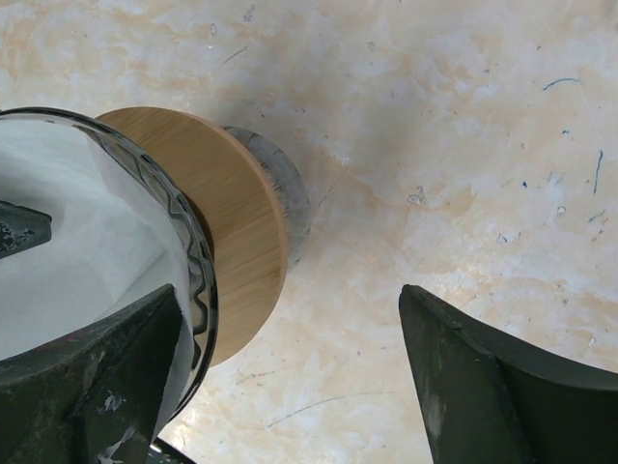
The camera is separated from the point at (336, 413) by 30 cm.
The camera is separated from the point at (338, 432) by 30 cm.
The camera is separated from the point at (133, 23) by 27 cm.
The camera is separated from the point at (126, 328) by 10 cm.
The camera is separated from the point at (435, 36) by 24 cm.
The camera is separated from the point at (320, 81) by 26 cm.
